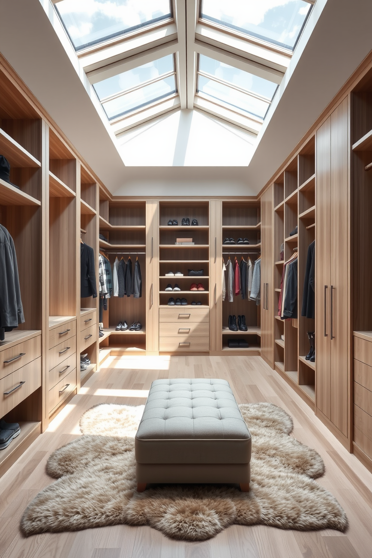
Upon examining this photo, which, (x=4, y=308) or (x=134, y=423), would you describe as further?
(x=134, y=423)

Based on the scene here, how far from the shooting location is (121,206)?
566 cm

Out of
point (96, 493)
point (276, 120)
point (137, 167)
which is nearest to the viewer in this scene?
point (96, 493)

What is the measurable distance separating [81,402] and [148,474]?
1.67 metres

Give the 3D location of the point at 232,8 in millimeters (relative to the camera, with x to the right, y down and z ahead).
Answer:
(363, -2120, 2645)

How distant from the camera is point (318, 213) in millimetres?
2875

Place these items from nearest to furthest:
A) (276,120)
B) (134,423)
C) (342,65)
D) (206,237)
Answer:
(342,65)
(134,423)
(276,120)
(206,237)

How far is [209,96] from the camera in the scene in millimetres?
4062

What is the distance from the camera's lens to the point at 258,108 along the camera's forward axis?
3762mm

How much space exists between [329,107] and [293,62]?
453 millimetres

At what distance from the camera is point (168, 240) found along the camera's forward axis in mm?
5766

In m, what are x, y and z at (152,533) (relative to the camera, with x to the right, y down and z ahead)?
(-0.15, 1.16, 1.53)

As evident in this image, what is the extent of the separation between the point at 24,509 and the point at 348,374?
206 centimetres

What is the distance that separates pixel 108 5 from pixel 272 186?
2.74 meters

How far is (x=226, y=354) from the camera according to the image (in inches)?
204

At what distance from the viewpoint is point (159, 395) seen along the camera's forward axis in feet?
7.47

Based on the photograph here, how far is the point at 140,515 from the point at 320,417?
5.82ft

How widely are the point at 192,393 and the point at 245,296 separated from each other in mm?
3284

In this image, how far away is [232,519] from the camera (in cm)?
159

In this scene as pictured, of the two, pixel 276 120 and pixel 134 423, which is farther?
pixel 276 120

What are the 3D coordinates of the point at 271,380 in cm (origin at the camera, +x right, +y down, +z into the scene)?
(98, 117, 387)

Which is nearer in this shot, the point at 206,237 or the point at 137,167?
the point at 137,167

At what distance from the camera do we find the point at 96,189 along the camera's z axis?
4367 millimetres
